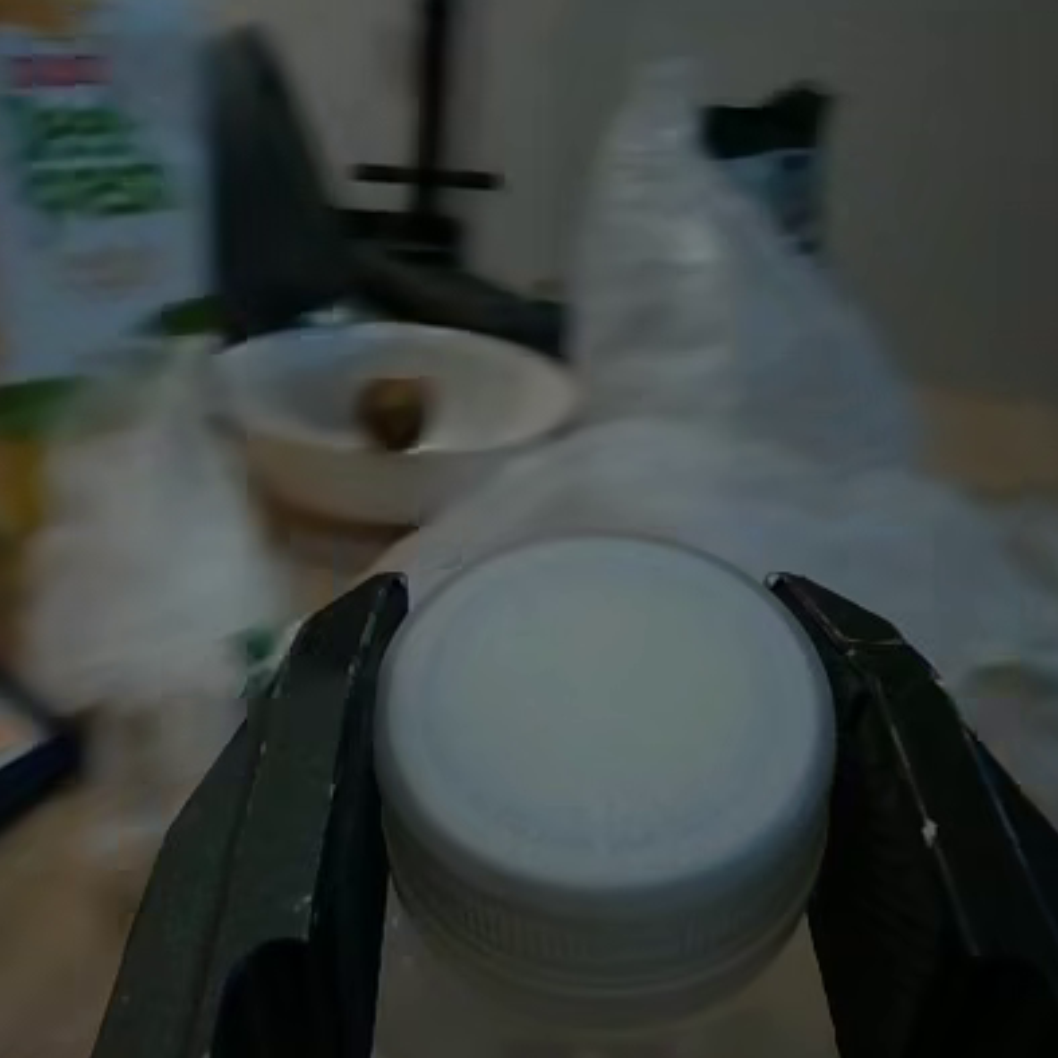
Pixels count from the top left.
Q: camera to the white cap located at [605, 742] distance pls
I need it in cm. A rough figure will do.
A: 8 centimeters
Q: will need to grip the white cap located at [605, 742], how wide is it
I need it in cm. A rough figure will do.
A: 3 centimeters
